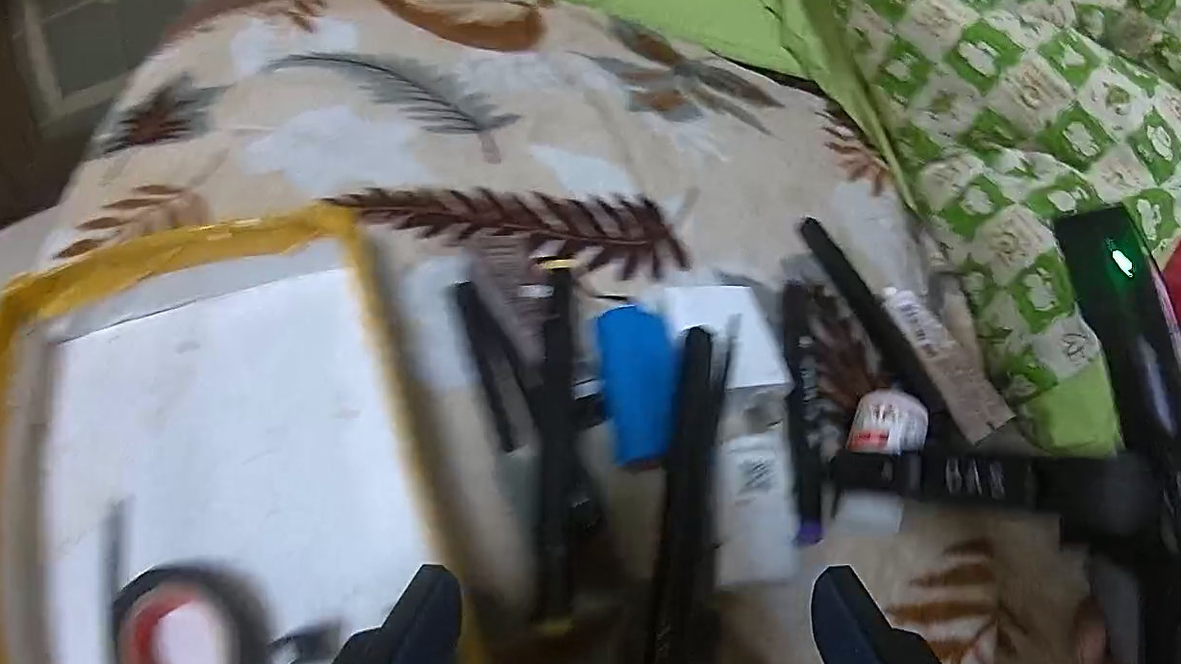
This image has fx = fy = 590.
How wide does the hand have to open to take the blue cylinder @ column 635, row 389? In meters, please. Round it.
0.03 meters
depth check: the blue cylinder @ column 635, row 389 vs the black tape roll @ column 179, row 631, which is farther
The blue cylinder
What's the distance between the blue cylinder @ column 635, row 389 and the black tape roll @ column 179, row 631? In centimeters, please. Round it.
20 centimeters
